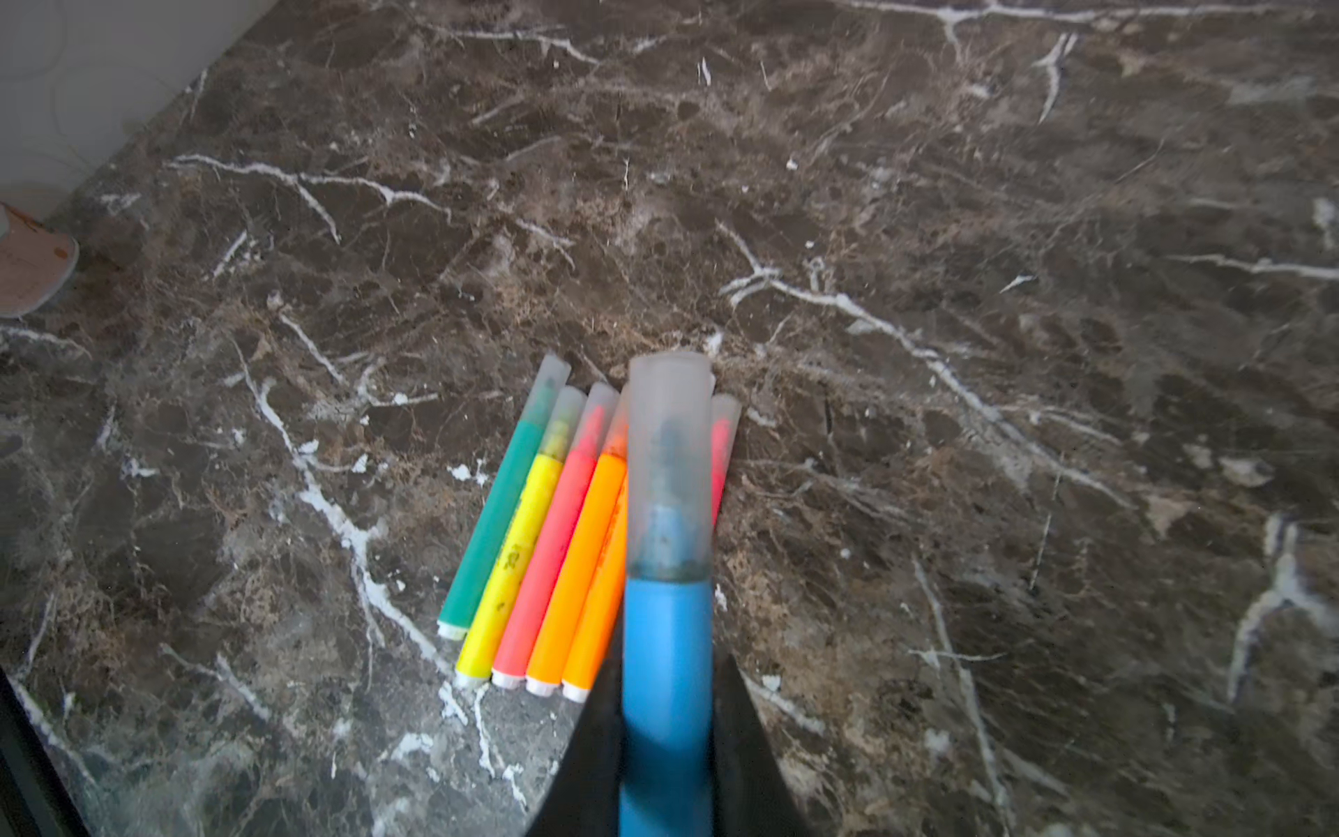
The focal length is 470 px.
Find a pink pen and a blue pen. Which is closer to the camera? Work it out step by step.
Pink pen: at (569, 495), depth ≈ 22.1 cm
Blue pen: at (667, 597), depth ≈ 7.5 cm
Compare the depths: 7.5 < 22.1
Closer: blue pen
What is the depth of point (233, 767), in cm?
21.7
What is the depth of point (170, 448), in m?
0.29
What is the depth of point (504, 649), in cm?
20.1
